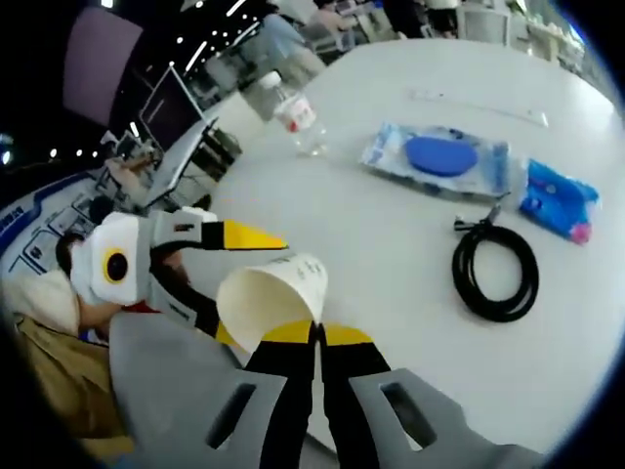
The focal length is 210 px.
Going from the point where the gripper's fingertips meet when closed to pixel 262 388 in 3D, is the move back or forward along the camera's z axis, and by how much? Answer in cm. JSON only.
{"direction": "back", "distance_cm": 7.7}

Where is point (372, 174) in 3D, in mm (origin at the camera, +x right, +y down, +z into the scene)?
(81, -82, 287)

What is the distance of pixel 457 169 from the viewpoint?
0.208 meters

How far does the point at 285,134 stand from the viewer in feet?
1.608

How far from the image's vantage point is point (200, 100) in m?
3.595

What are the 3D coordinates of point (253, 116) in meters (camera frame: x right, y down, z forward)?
(-0.614, -1.110, 1.737)

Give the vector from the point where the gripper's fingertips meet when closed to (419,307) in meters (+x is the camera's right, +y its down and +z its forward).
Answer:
(0.090, 0.020, 0.050)

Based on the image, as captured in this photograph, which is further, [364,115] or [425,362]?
[364,115]

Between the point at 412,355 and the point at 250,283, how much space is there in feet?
0.531

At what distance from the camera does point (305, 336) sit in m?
0.089

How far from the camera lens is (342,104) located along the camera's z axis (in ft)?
1.435

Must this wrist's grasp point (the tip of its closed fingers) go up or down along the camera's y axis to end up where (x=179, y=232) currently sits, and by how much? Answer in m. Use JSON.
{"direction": "up", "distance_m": 0.054}

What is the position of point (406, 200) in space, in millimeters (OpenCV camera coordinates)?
(112, -37, 240)

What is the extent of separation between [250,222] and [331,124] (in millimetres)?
267

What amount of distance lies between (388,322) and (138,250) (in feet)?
0.802

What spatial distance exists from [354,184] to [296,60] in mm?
2885

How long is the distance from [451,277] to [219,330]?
0.218m

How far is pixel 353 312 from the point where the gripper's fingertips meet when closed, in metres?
0.091

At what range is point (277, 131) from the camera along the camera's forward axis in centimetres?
52.3

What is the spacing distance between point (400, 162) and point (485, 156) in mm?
126

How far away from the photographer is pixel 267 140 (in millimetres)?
528

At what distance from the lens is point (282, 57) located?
2051 mm

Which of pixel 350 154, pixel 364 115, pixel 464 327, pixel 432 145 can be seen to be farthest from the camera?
pixel 364 115

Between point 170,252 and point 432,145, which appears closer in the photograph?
point 170,252

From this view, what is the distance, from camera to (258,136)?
57.9 centimetres

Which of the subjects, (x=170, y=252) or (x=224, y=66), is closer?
(x=170, y=252)

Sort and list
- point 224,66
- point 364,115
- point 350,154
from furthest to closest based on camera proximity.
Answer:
point 224,66 > point 364,115 > point 350,154
